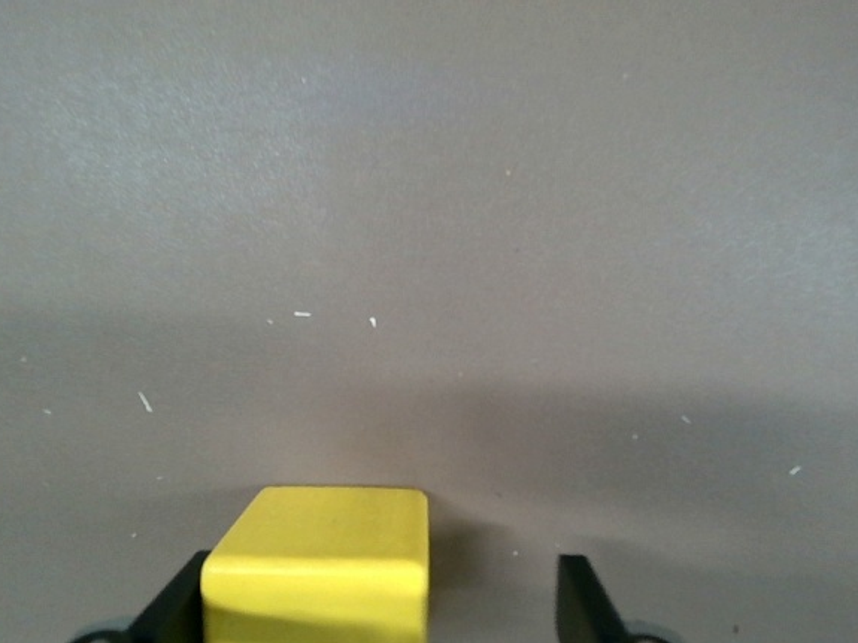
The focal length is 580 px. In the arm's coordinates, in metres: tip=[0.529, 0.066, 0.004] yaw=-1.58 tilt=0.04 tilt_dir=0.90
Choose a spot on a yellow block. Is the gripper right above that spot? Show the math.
Yellow block: pixel (321, 597)
Where the gripper would land: (398, 570)
Gap right in the image ≈ -0.014 m
Gap up in the image ≈ 0.011 m (as if seen from straight overhead; perspective puts the point's pixel below the landing spot)
Image right, in the arm's axes = (cos(yaw), sin(yaw)) = (cos(-1.58), sin(-1.58)) = (-0.009, -1.000)
Image up, in the arm's axes = (-sin(yaw), cos(yaw)) = (1.000, -0.009)
Move = gap right * image right + gap up * image up = -0.014 * (-0.009, -1.000) + 0.011 * (1.000, -0.009) = (0.011, 0.014) m
New position = tip + move = (0.529, 0.066) + (0.011, 0.014) = (0.540, 0.080) m
Length of the move = sqrt(0.011^2 + 0.014^2) = 0.018 m
Lined up (within 0.02 m)? 0.018 < 0.02, so yes
